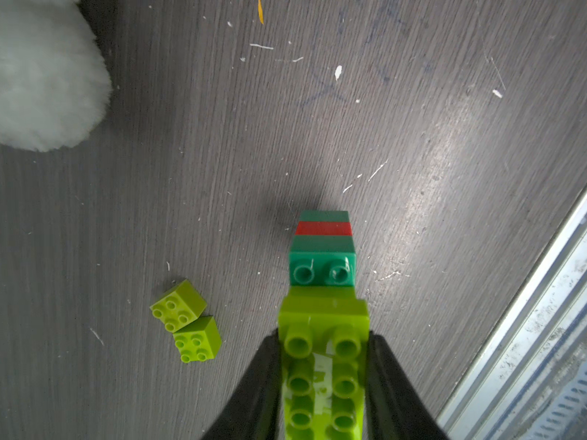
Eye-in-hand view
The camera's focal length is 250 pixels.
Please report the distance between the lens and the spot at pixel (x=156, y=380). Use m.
That's 0.295 meters.
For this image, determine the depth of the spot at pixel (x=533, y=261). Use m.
I'd estimate 0.195 meters.
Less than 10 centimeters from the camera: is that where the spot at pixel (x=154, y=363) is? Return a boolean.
False
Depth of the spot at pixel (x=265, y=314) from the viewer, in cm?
About 24.7 centimeters.
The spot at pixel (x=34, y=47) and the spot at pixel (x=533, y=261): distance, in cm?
Around 36.6 centimeters.
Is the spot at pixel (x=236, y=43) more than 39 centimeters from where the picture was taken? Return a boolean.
False
